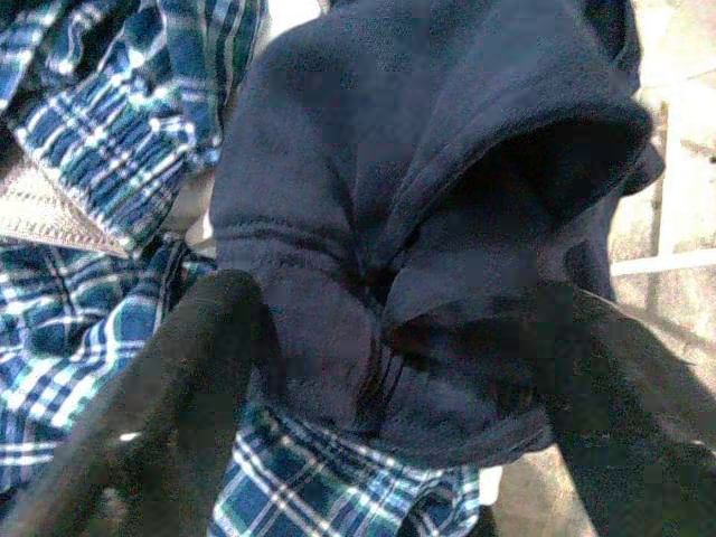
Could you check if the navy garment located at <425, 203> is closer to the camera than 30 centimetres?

yes

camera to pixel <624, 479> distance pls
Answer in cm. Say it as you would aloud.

seven centimetres

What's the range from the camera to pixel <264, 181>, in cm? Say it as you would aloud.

fourteen centimetres

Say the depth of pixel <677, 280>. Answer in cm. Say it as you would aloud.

eighty-three centimetres

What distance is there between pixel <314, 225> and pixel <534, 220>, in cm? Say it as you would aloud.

six centimetres

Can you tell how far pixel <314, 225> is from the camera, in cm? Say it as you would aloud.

thirteen centimetres

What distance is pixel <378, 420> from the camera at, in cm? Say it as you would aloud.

twelve centimetres

